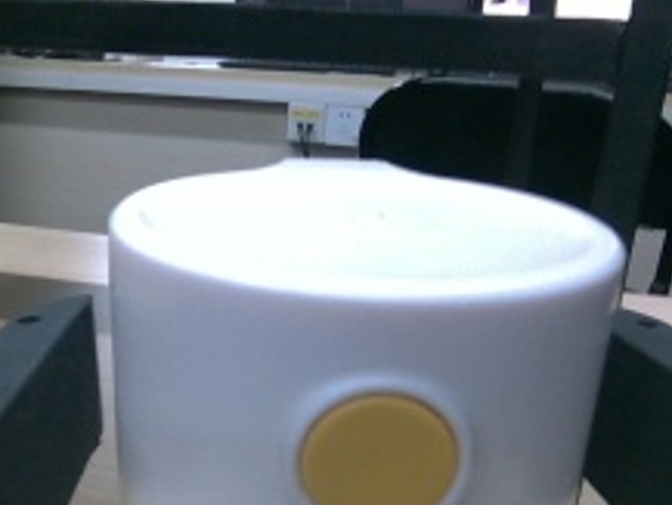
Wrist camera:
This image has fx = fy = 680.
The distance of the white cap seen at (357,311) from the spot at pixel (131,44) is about 0.203 m.
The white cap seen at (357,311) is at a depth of 0.065 m.
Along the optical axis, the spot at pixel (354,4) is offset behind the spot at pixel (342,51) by 1.578 m.
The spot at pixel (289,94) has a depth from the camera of 1.551 m.
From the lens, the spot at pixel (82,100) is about 1.628 m away.
